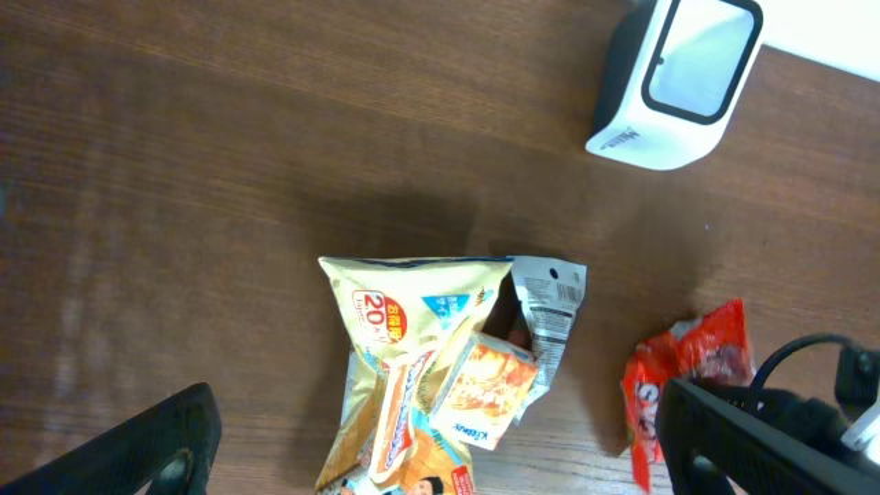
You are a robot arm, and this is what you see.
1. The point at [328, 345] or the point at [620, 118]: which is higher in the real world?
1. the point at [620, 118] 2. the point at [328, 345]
1.
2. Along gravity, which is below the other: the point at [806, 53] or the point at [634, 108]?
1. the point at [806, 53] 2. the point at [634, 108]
1.
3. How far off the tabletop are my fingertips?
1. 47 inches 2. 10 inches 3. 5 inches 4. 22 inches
2.
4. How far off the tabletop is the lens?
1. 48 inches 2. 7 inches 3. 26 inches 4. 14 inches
4.
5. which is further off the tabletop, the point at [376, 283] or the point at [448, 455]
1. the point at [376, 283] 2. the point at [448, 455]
1.
